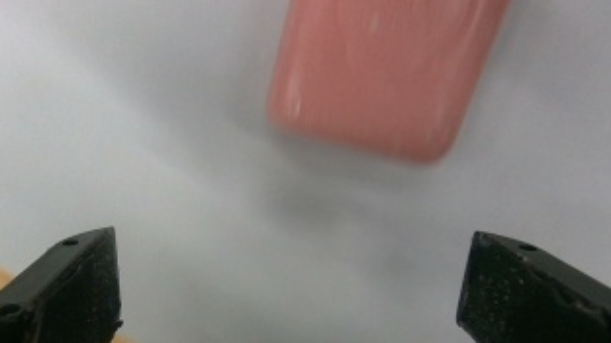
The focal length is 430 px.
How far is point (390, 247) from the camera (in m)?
0.154
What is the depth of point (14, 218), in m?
0.164
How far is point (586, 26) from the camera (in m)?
0.125
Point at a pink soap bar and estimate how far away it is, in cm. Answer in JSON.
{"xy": [380, 61], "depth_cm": 10.6}
